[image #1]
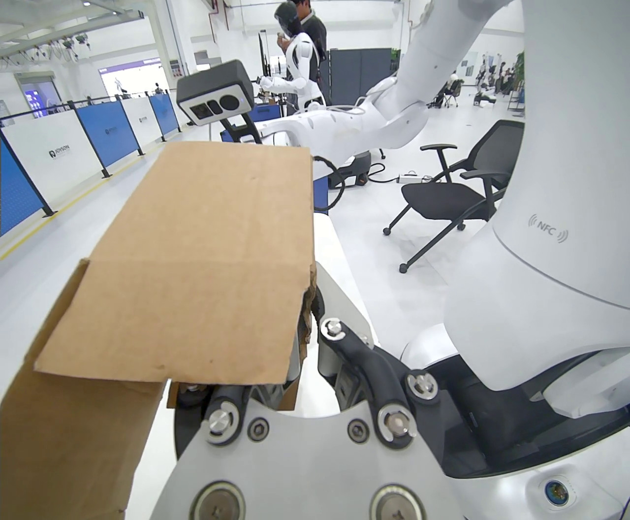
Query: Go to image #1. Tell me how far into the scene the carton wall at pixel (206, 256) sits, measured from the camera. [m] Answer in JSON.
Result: {"answer_m": 0.079}
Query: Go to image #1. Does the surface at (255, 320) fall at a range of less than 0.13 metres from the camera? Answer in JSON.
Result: {"answer": true}
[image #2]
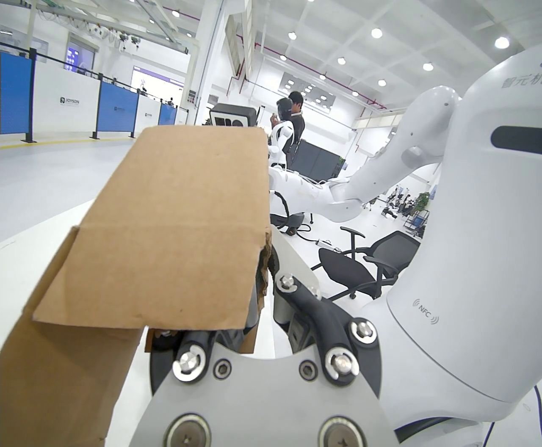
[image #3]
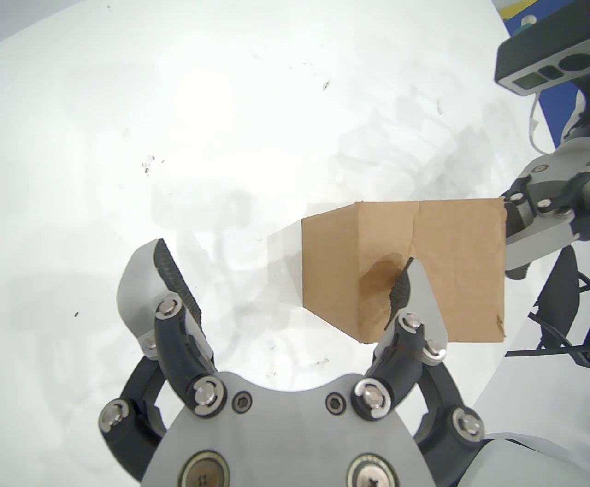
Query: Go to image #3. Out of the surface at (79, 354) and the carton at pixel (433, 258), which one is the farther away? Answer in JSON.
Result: {"answer": "surface at (79, 354)"}
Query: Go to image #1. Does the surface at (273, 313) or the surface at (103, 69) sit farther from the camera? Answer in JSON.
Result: {"answer": "surface at (103, 69)"}
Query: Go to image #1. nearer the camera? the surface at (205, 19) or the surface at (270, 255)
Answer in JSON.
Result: {"answer": "surface at (270, 255)"}
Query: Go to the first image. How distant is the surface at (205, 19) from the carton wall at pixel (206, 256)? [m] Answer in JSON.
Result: {"answer_m": 8.059}
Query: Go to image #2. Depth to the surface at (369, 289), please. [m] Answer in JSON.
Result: {"answer_m": 1.380}
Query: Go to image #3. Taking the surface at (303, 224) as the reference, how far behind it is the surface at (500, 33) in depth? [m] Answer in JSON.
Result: {"answer_m": 0.126}
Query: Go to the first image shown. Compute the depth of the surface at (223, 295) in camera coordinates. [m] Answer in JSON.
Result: {"answer_m": 0.071}
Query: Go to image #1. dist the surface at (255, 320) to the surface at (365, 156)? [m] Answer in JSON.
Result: {"answer_m": 2.736}
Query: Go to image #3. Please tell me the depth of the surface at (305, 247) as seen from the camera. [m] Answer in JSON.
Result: {"answer_m": 0.189}
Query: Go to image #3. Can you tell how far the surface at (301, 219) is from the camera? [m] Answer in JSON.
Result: {"answer_m": 0.198}
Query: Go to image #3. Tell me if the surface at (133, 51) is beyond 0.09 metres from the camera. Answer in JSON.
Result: {"answer": true}
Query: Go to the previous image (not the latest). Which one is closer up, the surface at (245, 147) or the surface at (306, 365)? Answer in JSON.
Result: {"answer": "surface at (306, 365)"}
